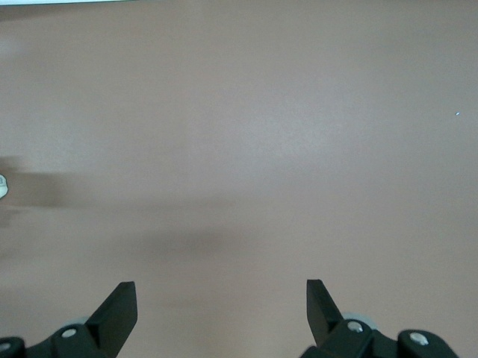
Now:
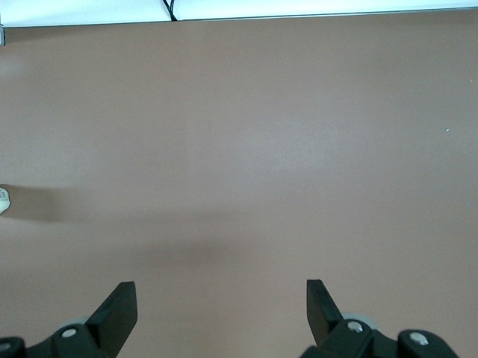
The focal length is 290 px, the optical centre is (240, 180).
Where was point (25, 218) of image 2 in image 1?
[23, 205]
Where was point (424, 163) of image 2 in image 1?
[432, 148]
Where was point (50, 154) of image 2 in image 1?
[47, 140]
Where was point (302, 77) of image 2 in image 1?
[306, 58]
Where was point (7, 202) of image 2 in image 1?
[5, 188]
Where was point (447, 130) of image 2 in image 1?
[457, 113]
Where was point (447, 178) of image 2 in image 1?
[456, 164]
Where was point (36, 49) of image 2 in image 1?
[28, 29]
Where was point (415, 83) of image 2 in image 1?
[425, 65]
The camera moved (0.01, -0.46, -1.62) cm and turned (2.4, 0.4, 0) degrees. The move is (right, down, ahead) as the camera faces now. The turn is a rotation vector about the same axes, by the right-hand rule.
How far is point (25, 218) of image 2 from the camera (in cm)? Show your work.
In image 1: (23, 205)
Lens distortion: small
With the camera's turn undone = (23, 205) rotated by (-2.4, -0.4, 0) degrees = (19, 217)
Shift in x = 19 − 25 = -6 px, too small to triangulate
Estimated depth ≈ 65.5 cm
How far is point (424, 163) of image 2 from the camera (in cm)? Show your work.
In image 1: (432, 148)
Lens distortion: small
With the camera's turn undone = (432, 148) rotated by (-2.4, -0.4, 0) degrees = (428, 160)
Shift in x = 428 − 424 = 4 px, too small to triangulate
Estimated depth ≈ 64.0 cm
